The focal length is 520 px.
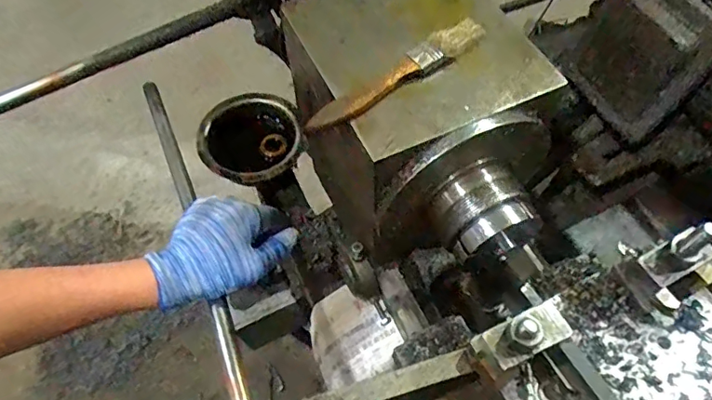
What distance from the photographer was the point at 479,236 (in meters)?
0.364

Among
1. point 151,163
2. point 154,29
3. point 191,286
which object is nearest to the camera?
point 191,286

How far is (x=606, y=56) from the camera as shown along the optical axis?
53.0cm

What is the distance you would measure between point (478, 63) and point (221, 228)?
0.238 meters

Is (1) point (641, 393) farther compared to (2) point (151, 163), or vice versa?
(2) point (151, 163)

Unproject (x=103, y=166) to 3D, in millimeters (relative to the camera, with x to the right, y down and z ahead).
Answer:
(-834, -109, 1721)

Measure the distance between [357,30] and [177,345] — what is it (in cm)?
112.4

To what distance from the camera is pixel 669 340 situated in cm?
37.0

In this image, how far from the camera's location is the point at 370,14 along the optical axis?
1.430 ft

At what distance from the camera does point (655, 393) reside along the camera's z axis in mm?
352

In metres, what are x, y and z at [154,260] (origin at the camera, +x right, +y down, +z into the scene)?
(-0.162, 0.048, 0.418)

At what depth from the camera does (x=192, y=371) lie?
129.8 centimetres

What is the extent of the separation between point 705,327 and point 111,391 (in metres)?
1.288

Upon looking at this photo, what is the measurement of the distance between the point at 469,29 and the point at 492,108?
68 millimetres

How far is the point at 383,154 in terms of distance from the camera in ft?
1.113

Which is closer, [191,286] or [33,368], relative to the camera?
[191,286]

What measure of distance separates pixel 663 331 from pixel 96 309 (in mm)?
415

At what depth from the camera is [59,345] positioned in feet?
4.275

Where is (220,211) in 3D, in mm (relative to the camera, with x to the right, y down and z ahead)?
(-114, 10, 434)

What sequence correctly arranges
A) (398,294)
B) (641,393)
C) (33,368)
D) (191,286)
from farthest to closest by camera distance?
(33,368) → (398,294) → (191,286) → (641,393)

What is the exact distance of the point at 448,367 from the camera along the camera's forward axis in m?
0.386

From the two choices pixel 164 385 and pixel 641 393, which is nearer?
pixel 641 393

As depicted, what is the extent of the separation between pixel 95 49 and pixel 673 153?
622 mm
